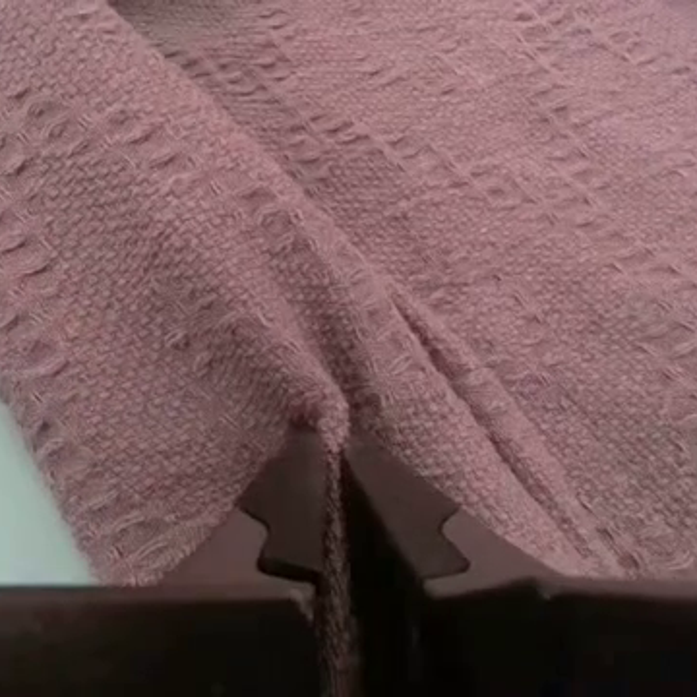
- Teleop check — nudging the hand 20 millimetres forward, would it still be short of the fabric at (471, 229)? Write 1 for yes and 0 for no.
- 1
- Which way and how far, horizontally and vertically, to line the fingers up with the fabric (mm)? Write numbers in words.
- right thirty-nine millimetres; up thirty-one millimetres
